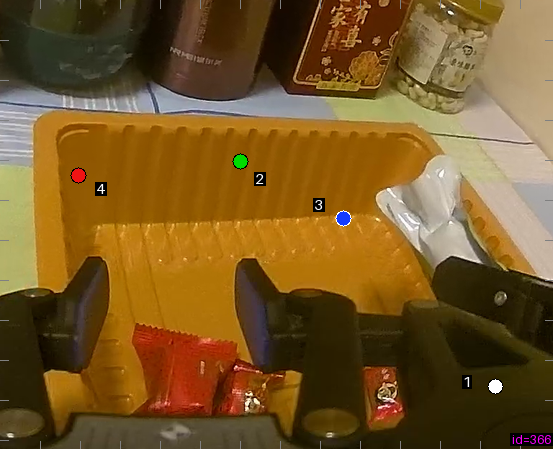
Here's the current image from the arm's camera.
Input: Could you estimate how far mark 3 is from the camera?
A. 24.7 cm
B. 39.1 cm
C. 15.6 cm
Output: B.
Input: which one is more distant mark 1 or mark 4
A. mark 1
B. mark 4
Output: B.
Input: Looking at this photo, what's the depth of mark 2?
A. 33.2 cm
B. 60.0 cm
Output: A.
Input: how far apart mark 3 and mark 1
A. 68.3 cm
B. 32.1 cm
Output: B.
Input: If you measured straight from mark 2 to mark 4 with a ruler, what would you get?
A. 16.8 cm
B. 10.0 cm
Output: B.
